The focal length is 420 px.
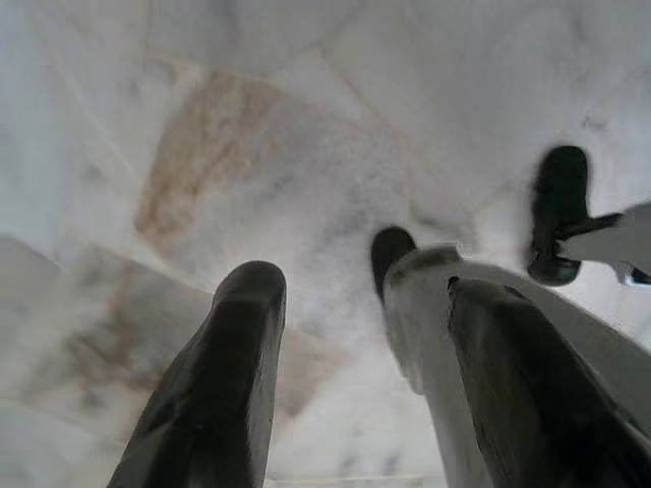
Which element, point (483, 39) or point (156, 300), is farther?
point (156, 300)

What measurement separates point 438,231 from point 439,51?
9.78 inches

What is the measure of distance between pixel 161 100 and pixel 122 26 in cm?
10.7

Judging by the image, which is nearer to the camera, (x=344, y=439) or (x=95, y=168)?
(x=95, y=168)

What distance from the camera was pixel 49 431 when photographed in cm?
74.3

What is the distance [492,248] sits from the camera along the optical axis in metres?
0.613

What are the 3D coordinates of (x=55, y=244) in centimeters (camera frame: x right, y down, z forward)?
(-42.1, 0.2, 63.5)

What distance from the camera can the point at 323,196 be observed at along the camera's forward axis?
602 mm

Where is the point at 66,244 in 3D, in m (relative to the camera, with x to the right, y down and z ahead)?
(-0.403, 0.002, 0.634)

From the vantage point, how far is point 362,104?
0.575 m

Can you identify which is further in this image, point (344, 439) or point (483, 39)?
point (344, 439)

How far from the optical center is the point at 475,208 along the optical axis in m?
0.601

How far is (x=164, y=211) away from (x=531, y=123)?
54.4cm

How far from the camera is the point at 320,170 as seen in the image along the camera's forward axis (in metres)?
0.594

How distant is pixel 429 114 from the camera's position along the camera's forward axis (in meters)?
0.576

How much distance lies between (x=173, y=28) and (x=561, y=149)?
528mm

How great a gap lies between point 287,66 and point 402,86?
0.161 meters

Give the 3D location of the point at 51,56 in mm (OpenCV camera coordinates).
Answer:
(-387, -262, 576)

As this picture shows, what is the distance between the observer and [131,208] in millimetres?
618

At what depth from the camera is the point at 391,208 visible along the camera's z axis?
0.603m

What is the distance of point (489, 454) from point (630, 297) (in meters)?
0.681
